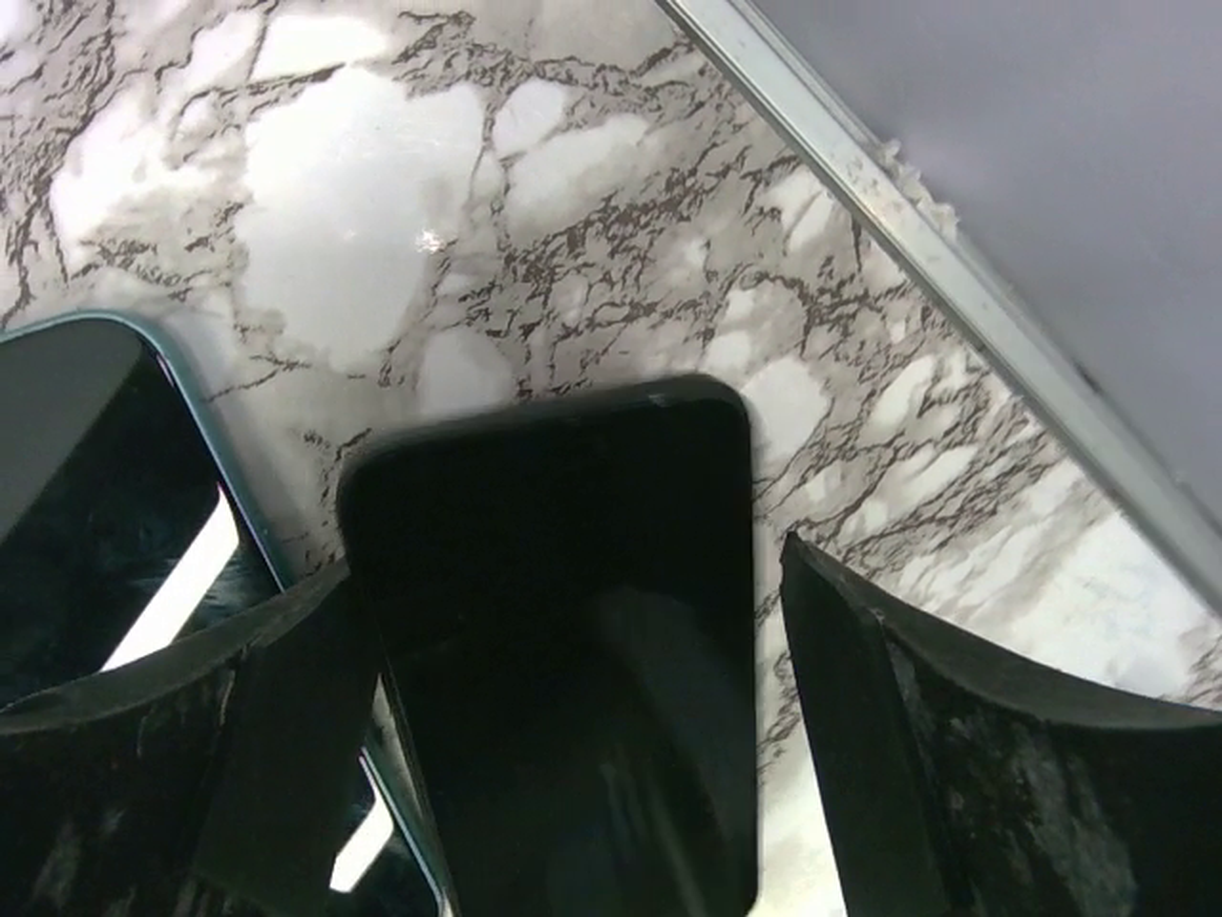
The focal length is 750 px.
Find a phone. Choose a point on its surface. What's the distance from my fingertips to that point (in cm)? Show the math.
Where the fingertips would meet: at (585, 562), depth ≈ 14.9 cm
Phone: at (548, 553), depth ≈ 14.8 cm
Ahead = object depth − fingertip depth = 14.8 − 14.9 = -0.1 cm
Right of the fingertips ≈ -0.7 cm
Down from the fingertips ≈ -0.2 cm
Distance = √(ahead² + right² + down²) = √((-0.1)² + (-0.7)² + (-0.2)²) = 0.7 cm
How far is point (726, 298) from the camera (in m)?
0.162
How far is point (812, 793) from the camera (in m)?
0.193
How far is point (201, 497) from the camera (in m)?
0.134
